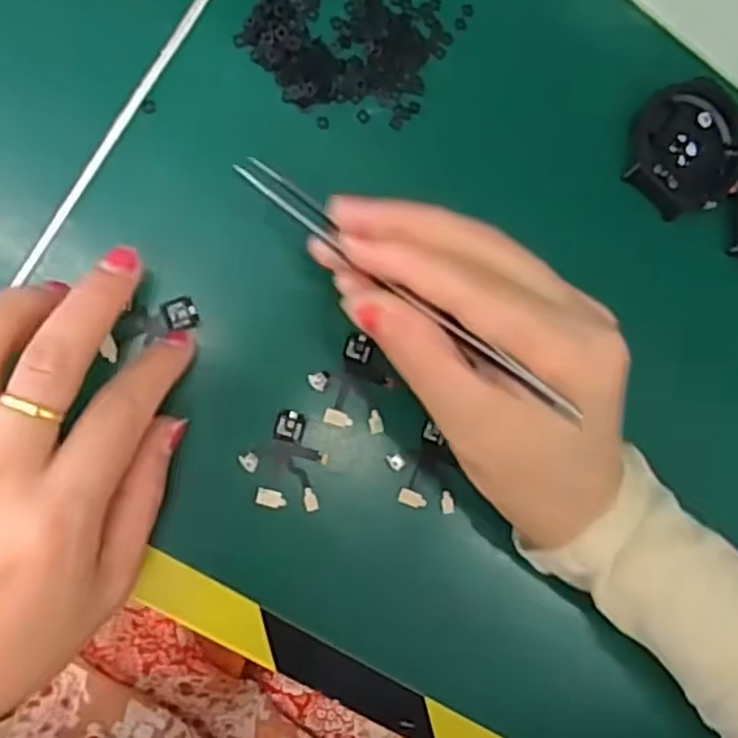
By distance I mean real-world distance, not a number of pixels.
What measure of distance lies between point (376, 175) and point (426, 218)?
0.219ft

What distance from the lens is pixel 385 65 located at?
280mm

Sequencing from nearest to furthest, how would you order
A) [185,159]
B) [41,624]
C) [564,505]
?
[41,624]
[564,505]
[185,159]

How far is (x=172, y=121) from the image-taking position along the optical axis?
26.5cm

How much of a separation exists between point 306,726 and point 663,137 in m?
0.37

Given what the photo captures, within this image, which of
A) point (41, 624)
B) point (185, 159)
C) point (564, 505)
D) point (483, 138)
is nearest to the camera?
point (41, 624)

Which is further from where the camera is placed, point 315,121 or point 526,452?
point 315,121

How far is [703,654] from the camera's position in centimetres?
25.3

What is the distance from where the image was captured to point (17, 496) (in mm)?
197

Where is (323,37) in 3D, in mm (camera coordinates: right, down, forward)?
(-17, -122, 274)

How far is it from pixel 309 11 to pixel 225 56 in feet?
0.12

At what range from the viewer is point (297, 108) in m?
0.27

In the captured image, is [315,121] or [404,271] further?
[315,121]

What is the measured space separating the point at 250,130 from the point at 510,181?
107 mm

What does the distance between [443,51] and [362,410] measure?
5.58 inches

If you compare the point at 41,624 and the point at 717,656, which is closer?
the point at 41,624

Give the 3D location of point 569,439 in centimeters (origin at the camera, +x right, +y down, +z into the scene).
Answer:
(6.0, 2.1, 21.6)

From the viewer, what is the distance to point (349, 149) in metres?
0.28

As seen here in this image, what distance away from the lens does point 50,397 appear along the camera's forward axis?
204 millimetres

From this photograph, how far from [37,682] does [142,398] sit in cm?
9.4

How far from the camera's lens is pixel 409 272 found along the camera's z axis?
0.21 metres

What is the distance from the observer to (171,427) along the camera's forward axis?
243 mm

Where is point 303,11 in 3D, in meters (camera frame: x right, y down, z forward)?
(-0.024, -0.131, 0.273)
